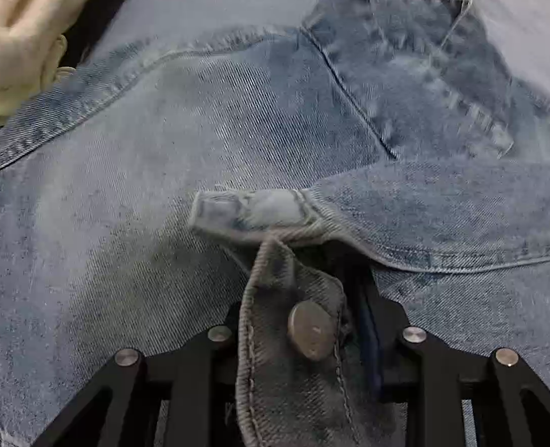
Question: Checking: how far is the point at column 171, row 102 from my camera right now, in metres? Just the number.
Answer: 0.120

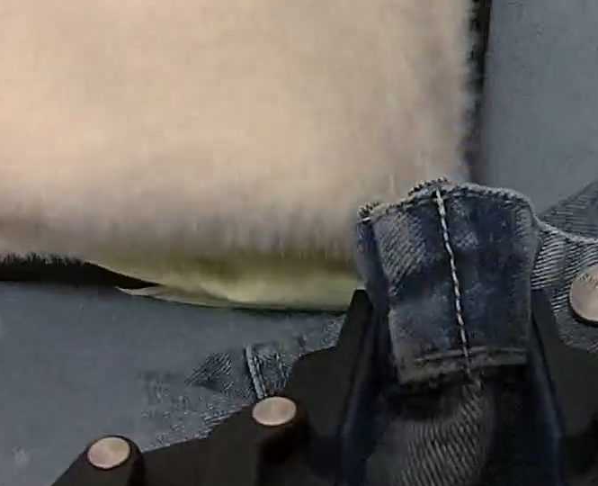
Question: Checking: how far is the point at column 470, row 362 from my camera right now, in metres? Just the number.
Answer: 0.097

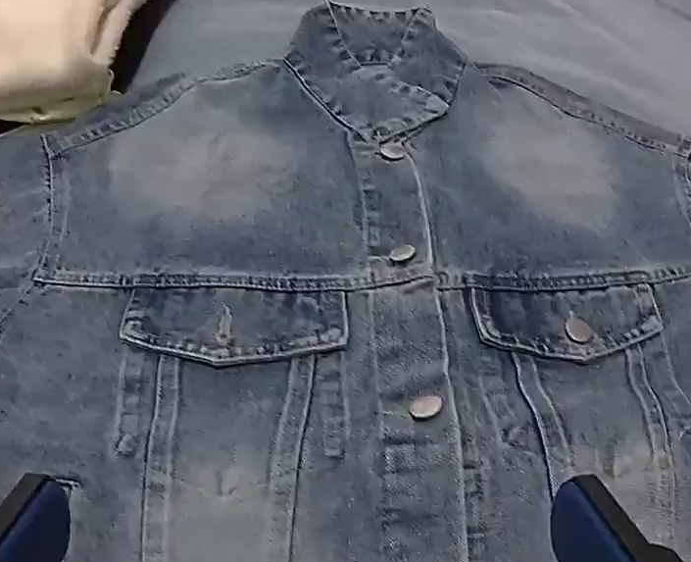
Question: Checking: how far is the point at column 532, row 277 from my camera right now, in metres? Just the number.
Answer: 0.364

